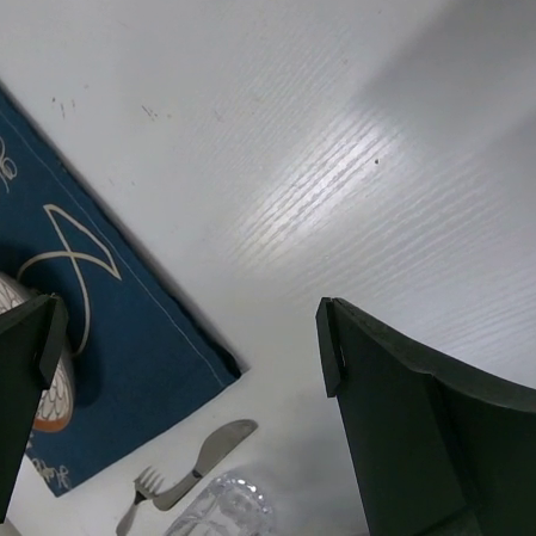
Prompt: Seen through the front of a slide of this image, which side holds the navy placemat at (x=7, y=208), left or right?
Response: left

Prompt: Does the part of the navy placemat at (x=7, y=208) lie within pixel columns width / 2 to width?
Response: no

